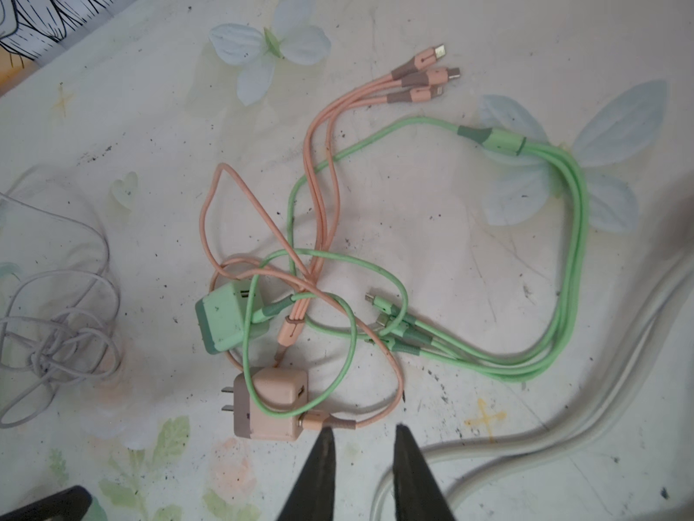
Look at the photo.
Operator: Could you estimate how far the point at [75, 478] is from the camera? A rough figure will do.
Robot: 290mm
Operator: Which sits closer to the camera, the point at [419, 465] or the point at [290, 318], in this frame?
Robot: the point at [419, 465]
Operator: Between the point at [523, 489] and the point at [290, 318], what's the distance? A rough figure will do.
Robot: 180mm
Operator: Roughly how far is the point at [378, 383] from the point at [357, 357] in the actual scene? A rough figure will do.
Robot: 22mm
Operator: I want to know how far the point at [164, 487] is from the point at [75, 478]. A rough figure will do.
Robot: 110mm
